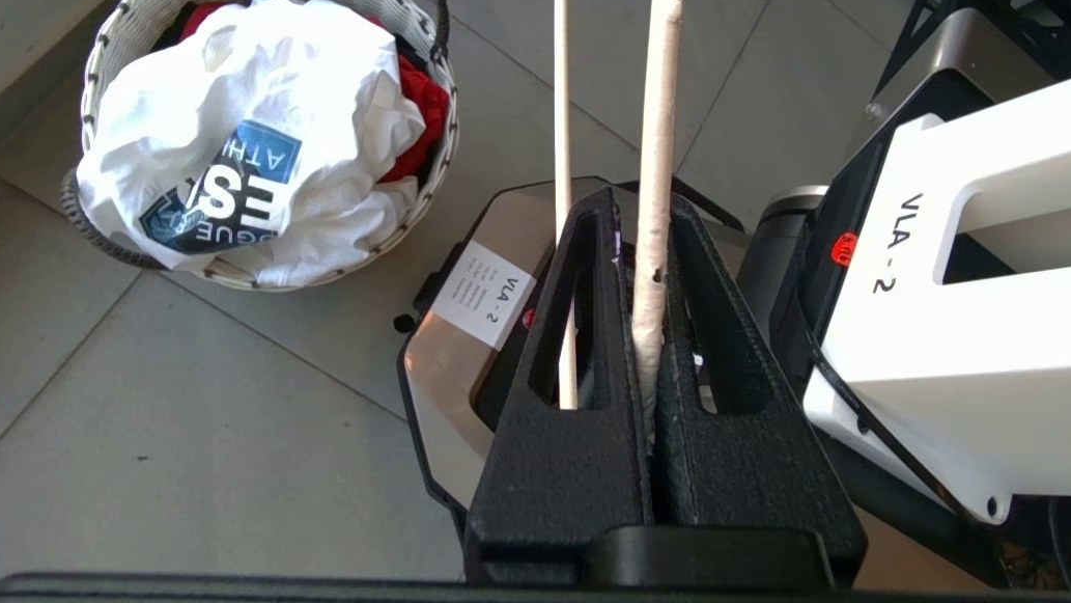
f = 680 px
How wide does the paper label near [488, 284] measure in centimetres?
9.6
